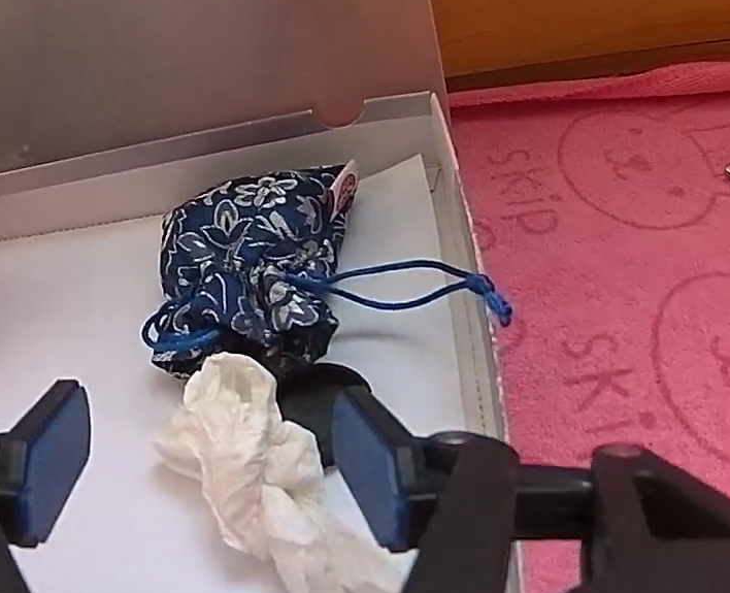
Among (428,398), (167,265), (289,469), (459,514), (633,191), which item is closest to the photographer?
(459,514)

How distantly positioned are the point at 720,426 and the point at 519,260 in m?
0.092

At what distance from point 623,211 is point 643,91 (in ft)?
0.238

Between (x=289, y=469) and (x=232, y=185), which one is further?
(x=232, y=185)

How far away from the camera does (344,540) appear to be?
0.173 m

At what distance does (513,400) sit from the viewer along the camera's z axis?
0.722ft

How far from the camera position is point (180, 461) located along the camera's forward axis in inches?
8.19

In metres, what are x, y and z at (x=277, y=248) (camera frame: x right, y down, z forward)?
(-0.027, -0.015, 0.238)

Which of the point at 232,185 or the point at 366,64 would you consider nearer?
the point at 232,185

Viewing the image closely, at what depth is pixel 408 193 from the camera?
0.927 ft

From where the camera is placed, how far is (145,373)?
0.244 m

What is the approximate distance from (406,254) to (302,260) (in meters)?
0.039

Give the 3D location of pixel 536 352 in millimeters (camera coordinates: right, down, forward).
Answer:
(53, 17, 231)

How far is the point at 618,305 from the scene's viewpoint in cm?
23.8

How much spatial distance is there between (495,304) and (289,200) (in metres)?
0.086

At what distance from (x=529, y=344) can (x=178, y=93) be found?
171 millimetres

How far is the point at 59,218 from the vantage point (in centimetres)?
30.6

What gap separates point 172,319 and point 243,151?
8.5 cm

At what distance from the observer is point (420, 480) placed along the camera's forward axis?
93 mm

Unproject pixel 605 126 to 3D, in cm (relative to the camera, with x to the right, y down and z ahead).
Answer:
(10.3, -6.8, 30.7)

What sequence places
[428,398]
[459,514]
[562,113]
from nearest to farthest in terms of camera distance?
1. [459,514]
2. [428,398]
3. [562,113]

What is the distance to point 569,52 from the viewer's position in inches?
12.63
